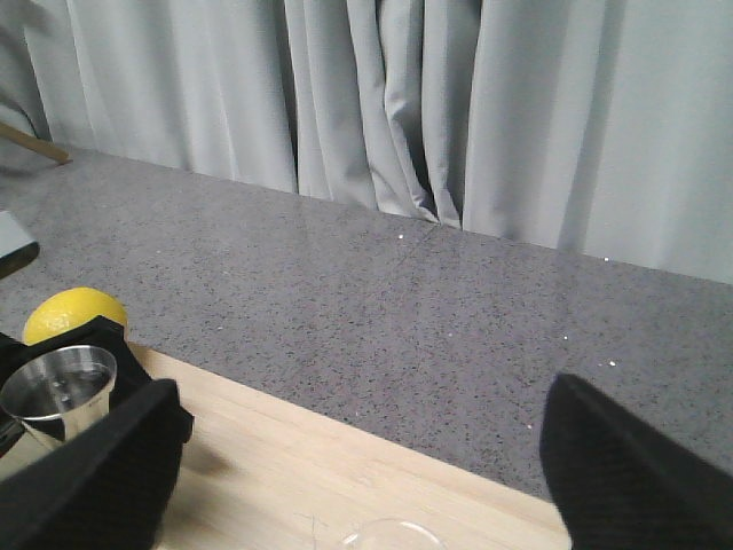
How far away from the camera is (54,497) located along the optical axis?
0.07 m

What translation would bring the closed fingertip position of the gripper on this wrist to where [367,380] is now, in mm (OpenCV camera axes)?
(-3, 60, 318)

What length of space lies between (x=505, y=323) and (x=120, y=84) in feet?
2.11

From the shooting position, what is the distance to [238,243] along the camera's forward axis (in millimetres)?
633

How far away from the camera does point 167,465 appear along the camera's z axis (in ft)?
0.35

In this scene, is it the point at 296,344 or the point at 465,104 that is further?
the point at 465,104

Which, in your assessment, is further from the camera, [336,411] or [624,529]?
[336,411]

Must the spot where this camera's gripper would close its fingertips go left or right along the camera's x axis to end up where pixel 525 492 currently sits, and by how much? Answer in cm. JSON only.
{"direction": "right", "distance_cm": 9.4}

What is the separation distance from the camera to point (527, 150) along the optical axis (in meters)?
0.59

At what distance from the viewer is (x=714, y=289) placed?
528 mm

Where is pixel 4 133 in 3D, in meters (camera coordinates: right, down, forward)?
(-0.506, -0.179, 0.780)

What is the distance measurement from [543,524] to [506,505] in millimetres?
21

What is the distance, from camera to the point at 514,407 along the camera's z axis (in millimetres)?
407

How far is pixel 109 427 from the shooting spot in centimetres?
9.0

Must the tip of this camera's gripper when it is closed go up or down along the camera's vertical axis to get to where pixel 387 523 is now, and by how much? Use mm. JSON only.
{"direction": "down", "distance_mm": 110}

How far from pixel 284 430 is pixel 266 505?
0.06 metres

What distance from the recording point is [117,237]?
65.5cm

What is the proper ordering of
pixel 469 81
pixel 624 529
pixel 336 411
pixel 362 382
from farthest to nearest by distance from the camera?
pixel 469 81 → pixel 362 382 → pixel 336 411 → pixel 624 529

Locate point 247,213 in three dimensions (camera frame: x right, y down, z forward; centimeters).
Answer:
(-15.3, -6.1, 69.9)

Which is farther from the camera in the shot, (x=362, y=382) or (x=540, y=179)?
(x=540, y=179)

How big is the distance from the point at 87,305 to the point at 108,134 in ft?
1.88

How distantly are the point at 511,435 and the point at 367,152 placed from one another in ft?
1.28

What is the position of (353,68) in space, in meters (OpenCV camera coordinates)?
(-0.019, -0.219, 0.632)

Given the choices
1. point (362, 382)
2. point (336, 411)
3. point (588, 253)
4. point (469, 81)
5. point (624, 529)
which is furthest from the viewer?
point (588, 253)

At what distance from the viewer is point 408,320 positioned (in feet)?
1.65

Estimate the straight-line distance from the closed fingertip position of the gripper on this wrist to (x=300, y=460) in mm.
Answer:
253

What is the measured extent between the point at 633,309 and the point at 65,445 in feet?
1.66
